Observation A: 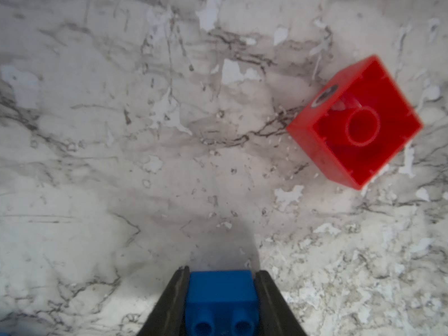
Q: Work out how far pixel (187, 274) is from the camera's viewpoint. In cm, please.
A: Pixel (187, 274) sits 9.1cm from the camera.
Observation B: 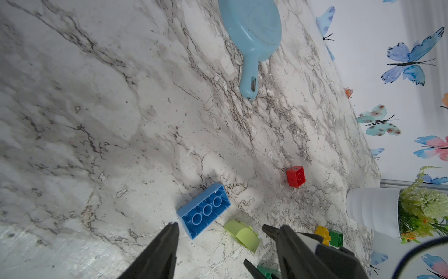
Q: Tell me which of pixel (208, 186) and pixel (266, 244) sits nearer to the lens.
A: Of pixel (266, 244) and pixel (208, 186), the one nearer the lens is pixel (208, 186).
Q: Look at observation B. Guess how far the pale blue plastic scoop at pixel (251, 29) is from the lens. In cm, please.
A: The estimated depth of the pale blue plastic scoop at pixel (251, 29) from the camera is 25.1cm.
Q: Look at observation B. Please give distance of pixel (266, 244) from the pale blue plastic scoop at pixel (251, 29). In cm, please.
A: A string stretched from pixel (266, 244) to the pale blue plastic scoop at pixel (251, 29) would measure 34.6cm.
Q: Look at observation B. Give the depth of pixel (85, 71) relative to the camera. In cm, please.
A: The distance between the lens and pixel (85, 71) is 15.5cm.
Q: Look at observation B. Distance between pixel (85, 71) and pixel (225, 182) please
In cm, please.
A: The 3D distance between pixel (85, 71) and pixel (225, 182) comes to 20.4cm.
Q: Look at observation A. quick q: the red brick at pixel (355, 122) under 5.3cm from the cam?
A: no
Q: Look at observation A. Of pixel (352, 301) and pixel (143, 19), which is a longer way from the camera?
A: Between pixel (352, 301) and pixel (143, 19), the one lying at greater depth is pixel (352, 301).
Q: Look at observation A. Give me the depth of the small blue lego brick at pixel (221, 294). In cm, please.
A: From where the picture was taken, the small blue lego brick at pixel (221, 294) is about 8.0cm away.
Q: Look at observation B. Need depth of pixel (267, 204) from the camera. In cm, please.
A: Relative to the camera, pixel (267, 204) sits at a depth of 29.0cm.
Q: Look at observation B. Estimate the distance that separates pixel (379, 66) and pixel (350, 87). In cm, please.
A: The 3D distance between pixel (379, 66) and pixel (350, 87) comes to 8.5cm.
